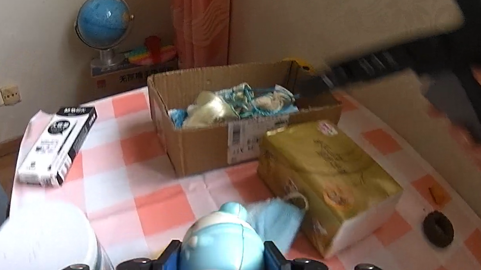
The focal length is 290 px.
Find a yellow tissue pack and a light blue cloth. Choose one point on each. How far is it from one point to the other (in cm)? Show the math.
Yellow tissue pack: at (327, 182), depth: about 25.1 cm
Light blue cloth: at (276, 223), depth: about 25.3 cm
Gap across the image: about 5.9 cm
Depth gap = 25.3 - 25.1 = 0.2 cm
Total distance = sqrt(gap across the image^2 + depth gap^2) = sqrt(5.9^2 + 0.2^2) = 5.9 cm
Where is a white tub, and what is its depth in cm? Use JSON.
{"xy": [43, 248], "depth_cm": 18.4}
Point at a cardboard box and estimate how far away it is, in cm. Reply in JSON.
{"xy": [203, 147], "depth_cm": 30.7}
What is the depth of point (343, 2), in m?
0.434
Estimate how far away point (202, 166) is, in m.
0.329
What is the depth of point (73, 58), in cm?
104.3
